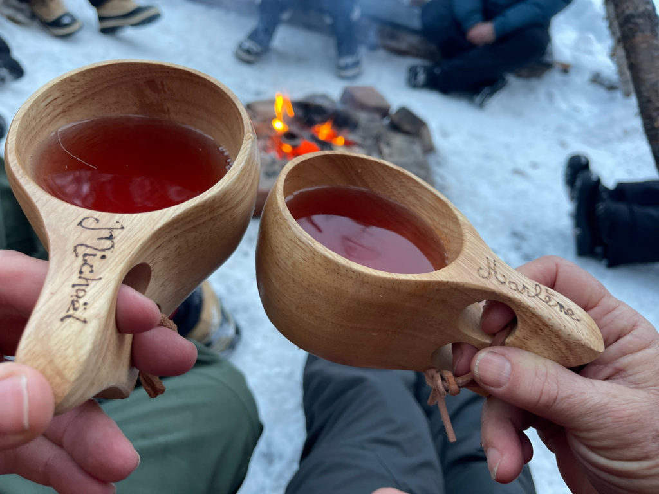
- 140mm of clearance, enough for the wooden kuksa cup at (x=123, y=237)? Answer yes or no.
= Yes.
